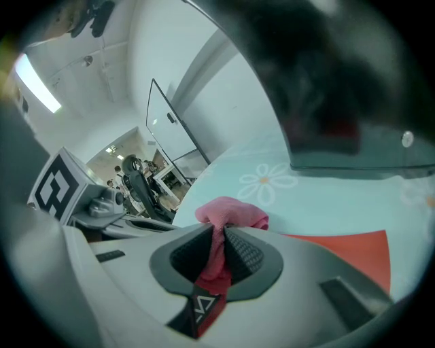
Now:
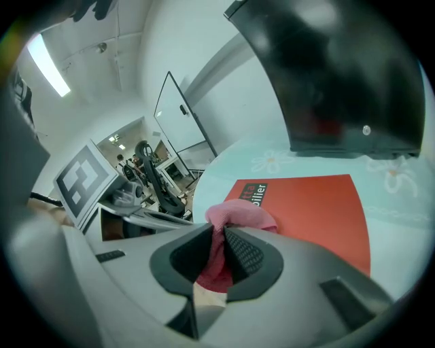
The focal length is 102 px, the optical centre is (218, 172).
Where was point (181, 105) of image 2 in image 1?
[168, 113]
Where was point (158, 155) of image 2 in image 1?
[155, 164]
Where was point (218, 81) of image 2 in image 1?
[205, 84]
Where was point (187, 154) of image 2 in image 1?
[183, 162]
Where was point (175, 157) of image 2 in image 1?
[171, 165]
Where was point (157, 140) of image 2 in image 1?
[153, 149]
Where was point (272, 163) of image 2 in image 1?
[265, 185]
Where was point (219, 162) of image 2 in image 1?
[206, 177]
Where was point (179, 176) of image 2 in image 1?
[178, 184]
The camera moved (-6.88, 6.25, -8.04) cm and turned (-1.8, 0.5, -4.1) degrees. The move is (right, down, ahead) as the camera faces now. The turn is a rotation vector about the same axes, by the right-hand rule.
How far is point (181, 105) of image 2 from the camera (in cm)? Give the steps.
In image 1: (168, 113)
Lens distortion: too large to triangulate
Depth by eye ≈ 92.5 cm
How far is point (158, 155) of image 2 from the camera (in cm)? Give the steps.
In image 1: (155, 164)
Lens distortion: too large to triangulate
Depth by eye ≈ 354.2 cm
